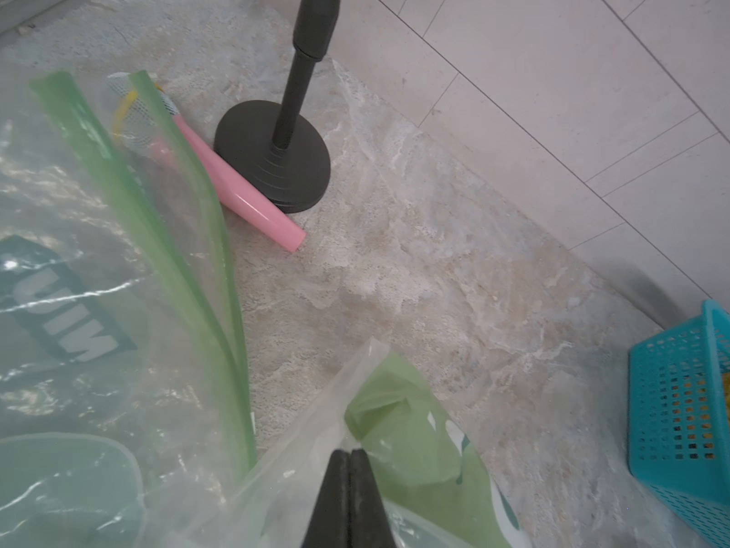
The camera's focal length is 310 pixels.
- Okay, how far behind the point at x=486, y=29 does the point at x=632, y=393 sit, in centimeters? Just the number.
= 7.8
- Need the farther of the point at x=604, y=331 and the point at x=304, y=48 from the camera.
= point at x=604, y=331
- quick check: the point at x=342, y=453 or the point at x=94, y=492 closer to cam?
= point at x=342, y=453
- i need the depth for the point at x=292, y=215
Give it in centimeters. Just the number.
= 29.4
